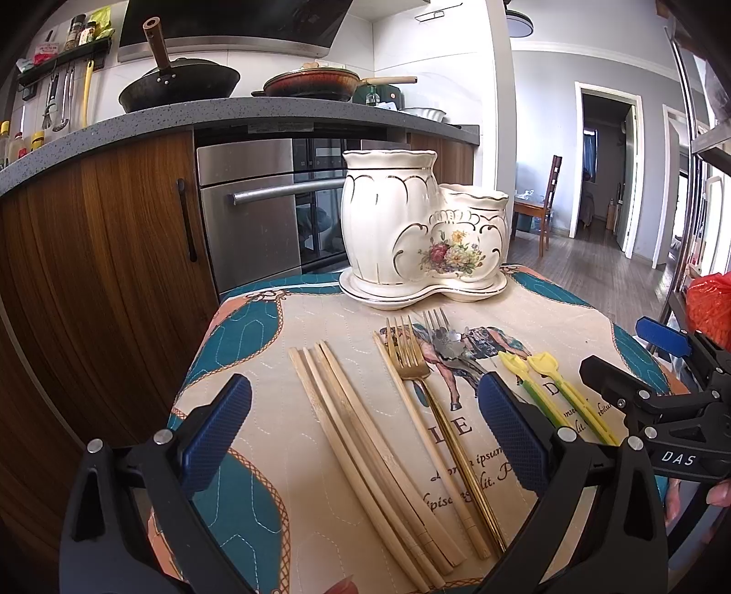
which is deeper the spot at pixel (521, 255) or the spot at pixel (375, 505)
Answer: the spot at pixel (521, 255)
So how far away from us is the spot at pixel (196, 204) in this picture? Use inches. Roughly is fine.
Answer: 17 inches
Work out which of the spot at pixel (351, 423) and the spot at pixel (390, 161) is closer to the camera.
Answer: the spot at pixel (351, 423)
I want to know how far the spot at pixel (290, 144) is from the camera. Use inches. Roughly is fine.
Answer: 20 inches
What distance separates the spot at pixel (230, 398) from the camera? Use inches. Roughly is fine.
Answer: 4 inches
